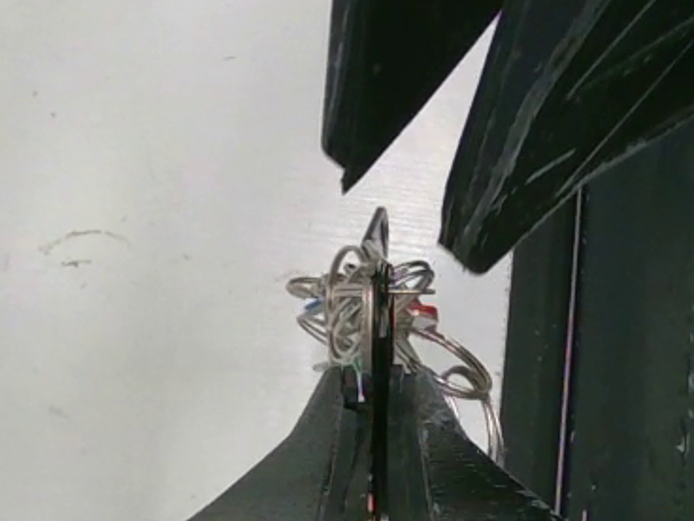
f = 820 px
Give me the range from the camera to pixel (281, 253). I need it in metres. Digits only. 0.439
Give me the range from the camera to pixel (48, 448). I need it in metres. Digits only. 0.418
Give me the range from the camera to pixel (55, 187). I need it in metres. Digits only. 0.450
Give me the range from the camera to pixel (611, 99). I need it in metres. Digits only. 0.142
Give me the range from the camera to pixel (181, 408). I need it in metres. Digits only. 0.422
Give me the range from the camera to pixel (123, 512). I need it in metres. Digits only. 0.410
